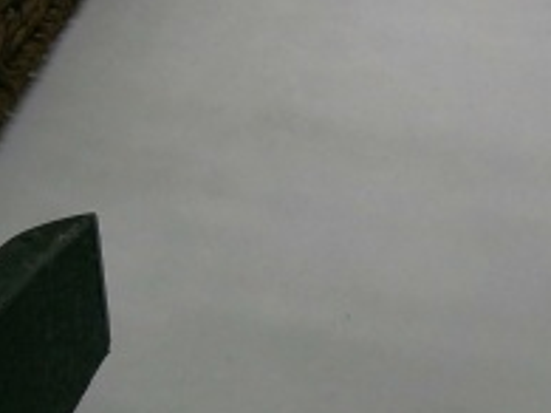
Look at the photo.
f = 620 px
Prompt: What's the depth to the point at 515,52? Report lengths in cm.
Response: 21.3 cm

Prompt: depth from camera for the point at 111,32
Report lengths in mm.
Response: 216 mm

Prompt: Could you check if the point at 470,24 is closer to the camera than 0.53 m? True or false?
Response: true

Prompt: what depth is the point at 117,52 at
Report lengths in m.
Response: 0.210 m

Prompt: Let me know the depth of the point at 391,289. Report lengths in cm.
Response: 15.8 cm

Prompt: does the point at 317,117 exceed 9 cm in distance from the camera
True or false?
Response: true

